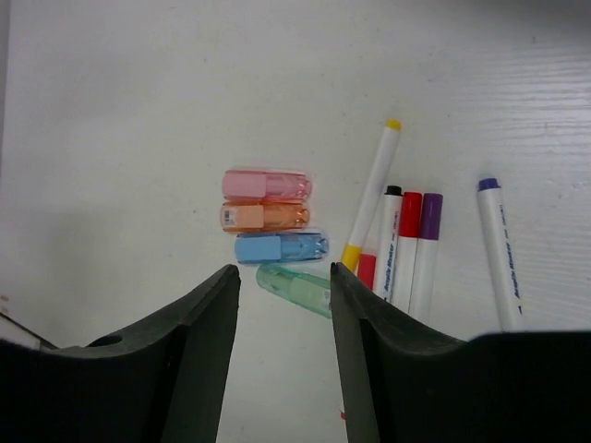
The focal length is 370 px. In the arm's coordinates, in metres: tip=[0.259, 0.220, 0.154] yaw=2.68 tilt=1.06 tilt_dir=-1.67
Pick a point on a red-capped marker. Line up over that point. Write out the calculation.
Red-capped marker: at (409, 230)
Where the gripper would land: (388, 262)
Offset right in the image: about 0.016 m
Offset up in the image: about 0.021 m
Image right, in the arm's axes = (cos(yaw), sin(yaw)) = (cos(2.68), sin(2.68)) = (-0.895, 0.445)
Image up, in the arm's axes = (-sin(yaw), cos(yaw)) = (-0.445, -0.895)
Move = offset right * image right + offset up * image up = 0.016 * (-0.895, 0.445) + 0.021 * (-0.445, -0.895) = (-0.024, -0.012) m
New position = tip + move = (0.259, 0.220) + (-0.024, -0.012) = (0.235, 0.208) m
Distance to move = sqrt((-0.024)^2 + (-0.012)^2) = 0.027 m
Lined up before moving (within 0.02 m)? 0.027 >= 0.02, so no
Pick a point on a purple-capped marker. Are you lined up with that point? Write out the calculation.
Purple-capped marker: at (426, 260)
Where the gripper would land: (388, 262)
Offset right in the image: about 0.025 m
Offset up in the image: about 0.000 m
Image right, in the arm's axes = (cos(yaw), sin(yaw)) = (cos(2.68), sin(2.68)) = (-0.895, 0.445)
Image up, in the arm's axes = (-sin(yaw), cos(yaw)) = (-0.445, -0.895)
Move = offset right * image right + offset up * image up = 0.025 * (-0.895, 0.445) + 0.000 * (-0.445, -0.895) = (-0.022, 0.011) m
New position = tip + move = (0.259, 0.220) + (-0.022, 0.011) = (0.237, 0.231) m
Distance to move = sqrt((-0.022)^2 + 0.011^2) = 0.025 m
Lined up (within 0.02 m)? 0.025 >= 0.02, so no
